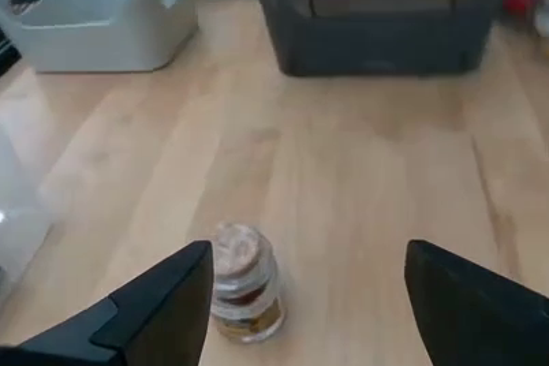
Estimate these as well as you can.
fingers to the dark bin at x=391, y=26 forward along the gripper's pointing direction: 27cm
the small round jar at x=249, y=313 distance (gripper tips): 11cm
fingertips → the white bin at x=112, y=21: 38cm
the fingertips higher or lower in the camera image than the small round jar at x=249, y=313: higher
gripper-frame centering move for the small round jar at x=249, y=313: 2cm left, then 7cm down
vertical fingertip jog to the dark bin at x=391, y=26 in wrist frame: 6cm up
